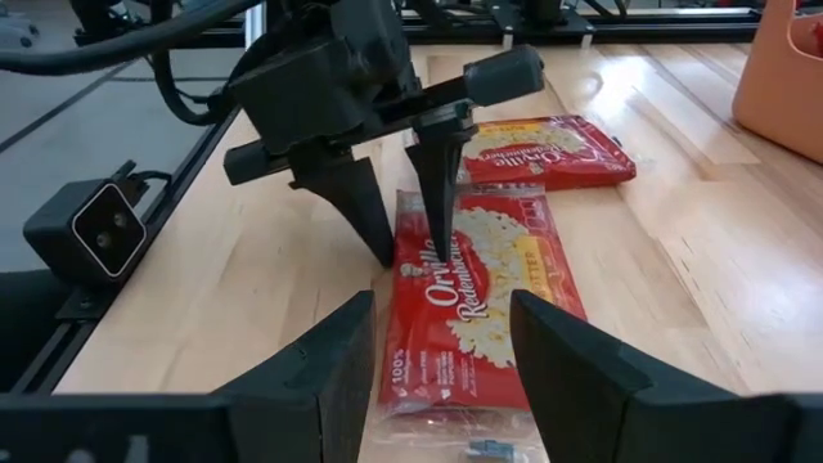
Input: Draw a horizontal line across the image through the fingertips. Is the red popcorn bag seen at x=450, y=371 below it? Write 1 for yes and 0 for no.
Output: 1.
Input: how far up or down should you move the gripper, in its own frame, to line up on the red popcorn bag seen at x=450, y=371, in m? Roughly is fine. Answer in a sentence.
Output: The up/down move of the end effector in its own frame that lines it up with the red popcorn bag seen at x=450, y=371 is 0.07 m down.
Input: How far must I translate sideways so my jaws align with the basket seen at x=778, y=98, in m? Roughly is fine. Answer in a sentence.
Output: The sideways correction needed to align the end effector with the basket seen at x=778, y=98 is 0.30 m to the right.
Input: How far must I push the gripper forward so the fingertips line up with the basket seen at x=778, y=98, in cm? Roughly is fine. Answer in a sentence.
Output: For the fingertips to be even with the basket seen at x=778, y=98, the arm must advance 27 cm.
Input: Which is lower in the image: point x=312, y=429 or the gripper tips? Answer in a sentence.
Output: In the image, point x=312, y=429 appears lower than the gripper tips.
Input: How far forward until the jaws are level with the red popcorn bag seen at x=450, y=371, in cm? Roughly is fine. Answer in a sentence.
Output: The remaining forward travel before the fingers are even with the red popcorn bag seen at x=450, y=371 is 6 cm.
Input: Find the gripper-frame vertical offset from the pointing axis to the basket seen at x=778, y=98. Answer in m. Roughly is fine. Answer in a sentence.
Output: The up/down offset of the basket seen at x=778, y=98 from the tool axis, in the gripper's frame, is 0.04 m up.
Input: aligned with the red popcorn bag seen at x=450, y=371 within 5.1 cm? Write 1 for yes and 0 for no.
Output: 0
